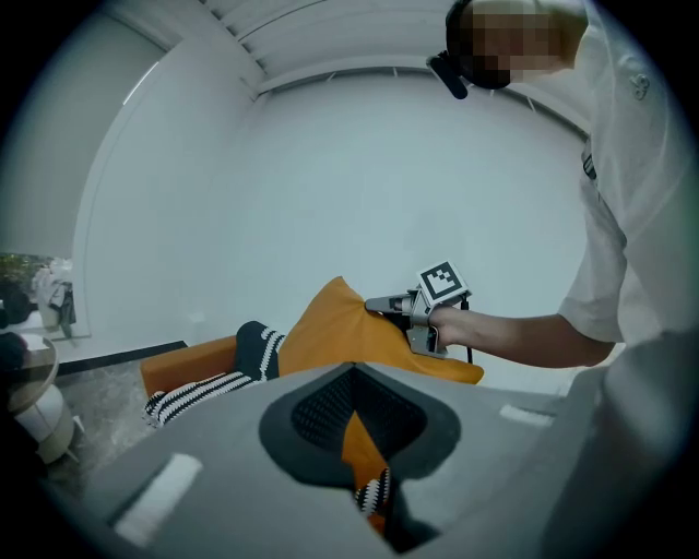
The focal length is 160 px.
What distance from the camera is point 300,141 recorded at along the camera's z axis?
3.019ft

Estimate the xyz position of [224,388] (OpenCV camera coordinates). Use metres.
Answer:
(-0.667, 0.571, 0.649)

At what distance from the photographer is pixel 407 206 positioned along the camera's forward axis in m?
0.733

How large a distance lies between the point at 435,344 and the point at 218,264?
1.434 meters

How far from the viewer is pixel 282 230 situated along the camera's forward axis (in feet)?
3.012

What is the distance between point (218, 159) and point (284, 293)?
150.5 cm

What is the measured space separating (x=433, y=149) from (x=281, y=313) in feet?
4.161

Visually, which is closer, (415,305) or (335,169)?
(415,305)

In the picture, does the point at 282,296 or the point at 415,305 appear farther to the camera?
the point at 282,296

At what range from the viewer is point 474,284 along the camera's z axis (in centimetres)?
64.1

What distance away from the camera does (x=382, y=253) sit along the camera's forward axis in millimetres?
763

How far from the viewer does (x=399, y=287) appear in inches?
29.08

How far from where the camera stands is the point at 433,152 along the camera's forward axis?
2.287 ft

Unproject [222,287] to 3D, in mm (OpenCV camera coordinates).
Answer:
(-963, 53, 1052)

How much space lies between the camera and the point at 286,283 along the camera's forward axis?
90.0cm

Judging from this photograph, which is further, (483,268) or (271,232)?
(271,232)

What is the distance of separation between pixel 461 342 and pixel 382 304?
159 millimetres

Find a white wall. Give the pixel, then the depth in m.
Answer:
(327, 197), 0.849 m
